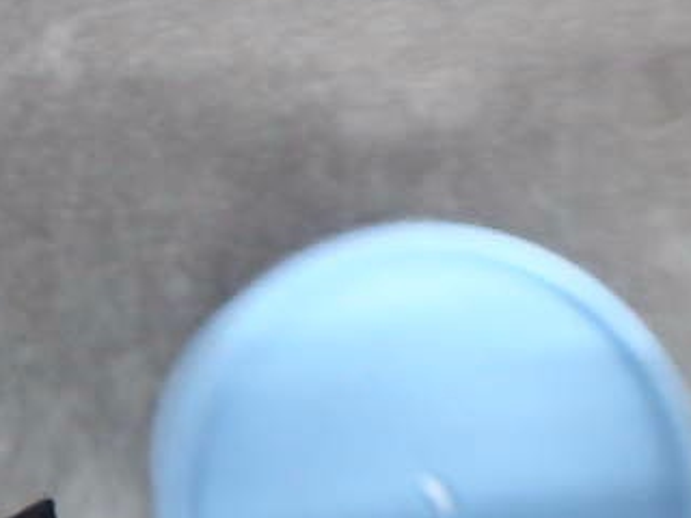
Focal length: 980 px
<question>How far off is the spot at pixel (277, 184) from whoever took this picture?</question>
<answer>Estimated at 216 mm.</answer>
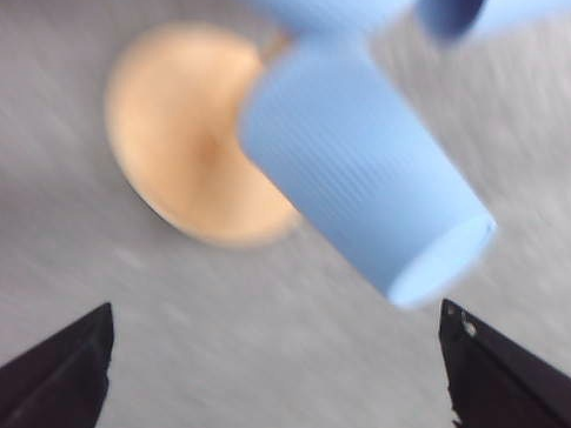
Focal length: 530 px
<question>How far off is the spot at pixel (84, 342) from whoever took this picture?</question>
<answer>Estimated at 106 mm.</answer>
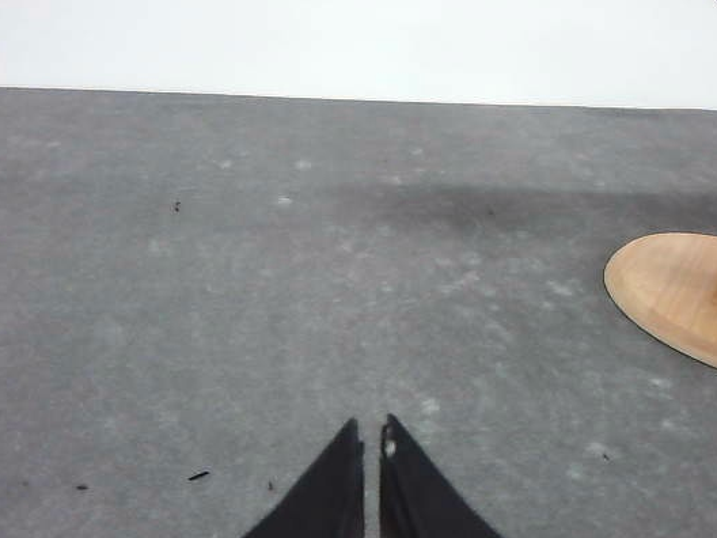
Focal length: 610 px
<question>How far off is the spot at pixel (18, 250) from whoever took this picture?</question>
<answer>Estimated at 390 mm.</answer>
